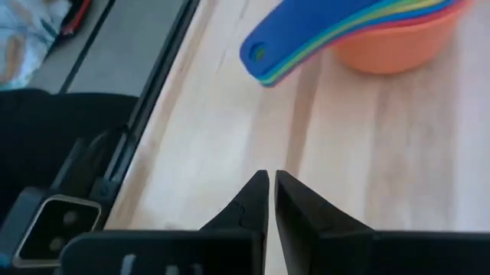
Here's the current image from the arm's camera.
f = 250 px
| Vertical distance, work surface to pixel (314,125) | 0.0 centimetres |
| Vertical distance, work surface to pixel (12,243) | 4.7 centimetres |
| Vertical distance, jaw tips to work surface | 5.5 centimetres |
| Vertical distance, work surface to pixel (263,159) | 0.0 centimetres |
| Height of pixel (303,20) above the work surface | 6.8 centimetres |
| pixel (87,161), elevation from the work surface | 2.0 centimetres |
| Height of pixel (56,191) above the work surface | 3.8 centimetres |
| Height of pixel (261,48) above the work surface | 6.1 centimetres |
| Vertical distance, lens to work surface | 16.2 centimetres |
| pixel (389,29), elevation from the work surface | 5.2 centimetres |
